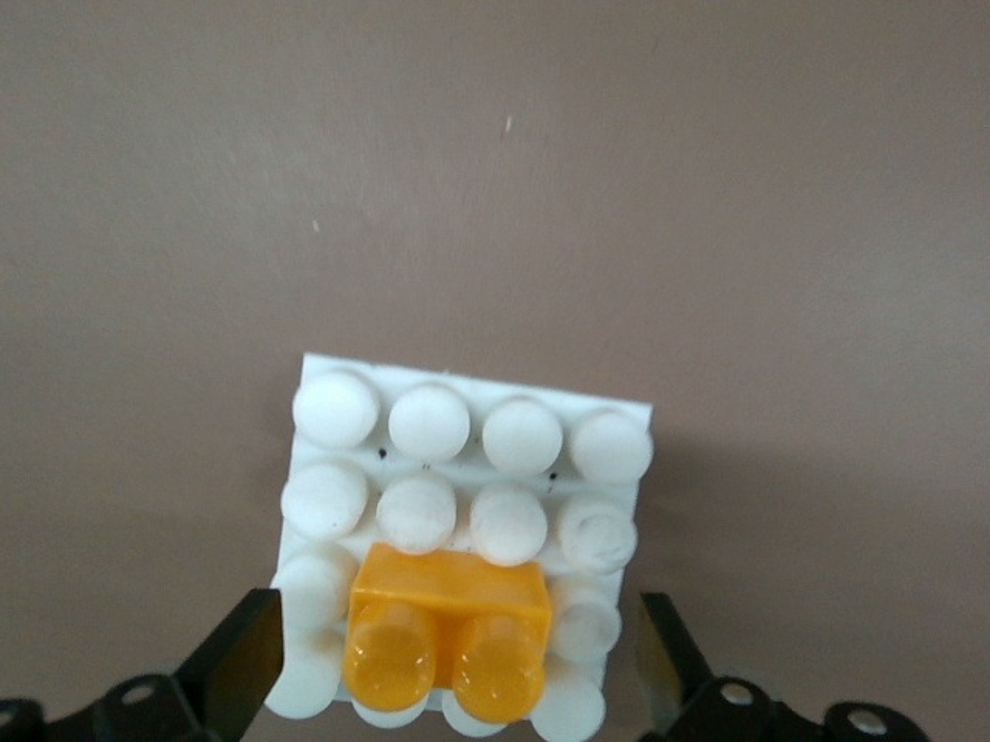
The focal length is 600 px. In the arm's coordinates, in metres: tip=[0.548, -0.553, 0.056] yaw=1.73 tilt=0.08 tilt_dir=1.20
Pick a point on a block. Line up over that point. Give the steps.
Block: pixel (458, 509)
Where the gripper would land: (461, 533)
Gap right in the image ≈ -0.001 m
Gap up in the image ≈ 0.008 m
Image right, in the arm's axes = (cos(yaw), sin(yaw)) = (cos(1.73), sin(1.73)) = (-0.159, 0.987)
Image up, in the arm's axes = (-sin(yaw), cos(yaw)) = (-0.987, -0.159)
Move = gap right * image right + gap up * image up = -0.001 * (-0.159, 0.987) + 0.008 * (-0.987, -0.159) = (-0.008, -0.002) m
Target = tip + move = (0.548, -0.553) + (-0.008, -0.002) = (0.540, -0.555) m
Distance to move = sqrt((-0.008)^2 + (-0.002)^2) = 0.008 m
Lined up before moving (within 0.02 m)? 0.008 < 0.02, so yes
